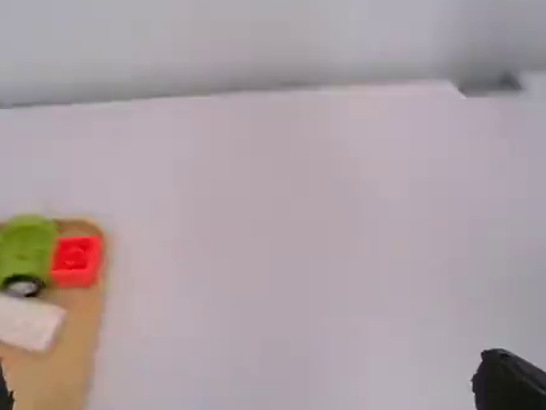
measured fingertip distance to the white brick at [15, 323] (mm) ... 296
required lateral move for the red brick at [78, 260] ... left
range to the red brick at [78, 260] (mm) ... 360
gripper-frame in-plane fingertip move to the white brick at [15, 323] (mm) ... 160 left; 153 down
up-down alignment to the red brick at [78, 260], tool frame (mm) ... 125 down
